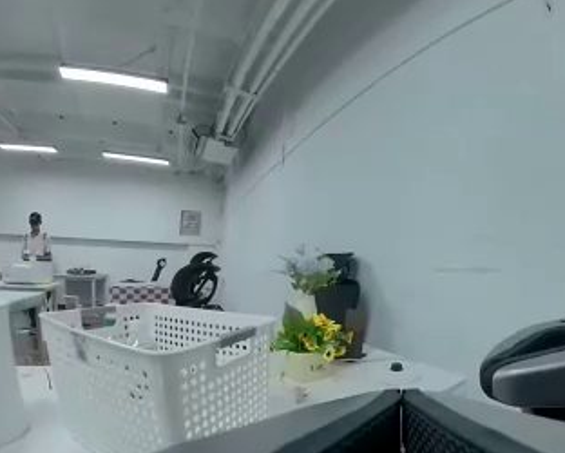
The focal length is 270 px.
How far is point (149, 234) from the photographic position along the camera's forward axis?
6.289 metres

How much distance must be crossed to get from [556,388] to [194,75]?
4.600 meters

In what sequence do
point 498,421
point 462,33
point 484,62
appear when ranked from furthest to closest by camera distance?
point 462,33 → point 484,62 → point 498,421

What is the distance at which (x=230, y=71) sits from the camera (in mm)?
3441

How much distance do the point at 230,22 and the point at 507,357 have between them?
370.1 centimetres

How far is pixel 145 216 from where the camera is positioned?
245.88 inches

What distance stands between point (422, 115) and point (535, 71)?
539 millimetres

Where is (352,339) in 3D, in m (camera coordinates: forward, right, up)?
(0.827, 0.207, -0.369)

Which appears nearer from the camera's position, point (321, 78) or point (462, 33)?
point (462, 33)

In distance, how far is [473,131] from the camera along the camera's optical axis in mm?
832

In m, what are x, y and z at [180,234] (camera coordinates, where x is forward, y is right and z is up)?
(6.556, -2.312, -0.157)

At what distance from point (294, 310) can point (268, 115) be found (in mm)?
3596

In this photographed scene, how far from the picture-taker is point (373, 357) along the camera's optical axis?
82.5 cm

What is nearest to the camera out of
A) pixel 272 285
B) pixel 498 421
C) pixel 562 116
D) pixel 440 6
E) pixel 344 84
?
pixel 498 421

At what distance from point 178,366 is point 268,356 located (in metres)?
0.217

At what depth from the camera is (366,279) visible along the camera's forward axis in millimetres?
1376

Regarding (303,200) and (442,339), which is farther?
(303,200)

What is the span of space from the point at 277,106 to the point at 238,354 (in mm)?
3556

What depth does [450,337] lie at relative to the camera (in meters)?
0.824

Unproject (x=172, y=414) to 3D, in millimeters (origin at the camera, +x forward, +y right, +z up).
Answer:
(281, -137, -198)

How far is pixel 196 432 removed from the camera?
0.303m

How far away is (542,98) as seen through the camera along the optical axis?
1.882ft

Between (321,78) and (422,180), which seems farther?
(321,78)
